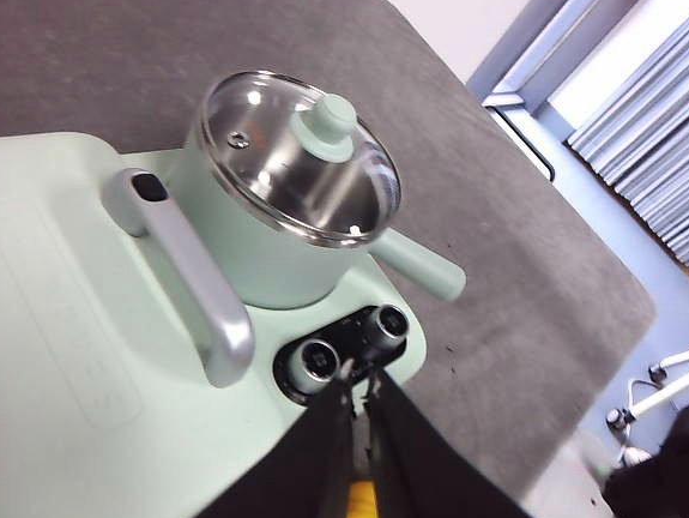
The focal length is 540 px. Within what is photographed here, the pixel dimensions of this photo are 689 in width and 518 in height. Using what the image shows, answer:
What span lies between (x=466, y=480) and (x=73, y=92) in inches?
21.26

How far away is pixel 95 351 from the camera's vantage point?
11.32 inches

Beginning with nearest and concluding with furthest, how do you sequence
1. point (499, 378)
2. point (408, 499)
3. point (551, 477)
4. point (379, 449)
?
point (408, 499) → point (379, 449) → point (551, 477) → point (499, 378)

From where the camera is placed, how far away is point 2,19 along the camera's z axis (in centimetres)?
51.9

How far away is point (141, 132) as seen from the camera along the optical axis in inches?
20.63

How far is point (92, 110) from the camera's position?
50.8 centimetres

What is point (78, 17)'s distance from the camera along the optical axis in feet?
1.893

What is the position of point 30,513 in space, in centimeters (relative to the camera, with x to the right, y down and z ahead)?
(-13.3, 10.8, 23.5)

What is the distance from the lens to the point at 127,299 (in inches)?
12.36

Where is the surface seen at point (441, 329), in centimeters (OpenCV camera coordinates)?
(10.3, 7.4, 57.2)

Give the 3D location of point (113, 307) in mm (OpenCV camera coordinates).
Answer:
(-128, 27, 306)

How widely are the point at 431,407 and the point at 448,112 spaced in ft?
1.880

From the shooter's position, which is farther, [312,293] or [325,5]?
[325,5]

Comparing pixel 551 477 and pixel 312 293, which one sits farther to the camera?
pixel 551 477

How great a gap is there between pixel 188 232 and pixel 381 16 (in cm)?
83.9

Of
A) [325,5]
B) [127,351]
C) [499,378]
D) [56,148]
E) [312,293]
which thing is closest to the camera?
[127,351]

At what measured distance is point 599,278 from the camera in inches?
32.54

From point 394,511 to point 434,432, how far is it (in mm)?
14

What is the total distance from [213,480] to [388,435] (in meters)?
0.219

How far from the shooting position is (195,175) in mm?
355

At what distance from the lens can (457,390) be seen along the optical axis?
52.9 centimetres

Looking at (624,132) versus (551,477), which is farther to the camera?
(624,132)

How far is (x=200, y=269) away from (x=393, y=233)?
0.570ft
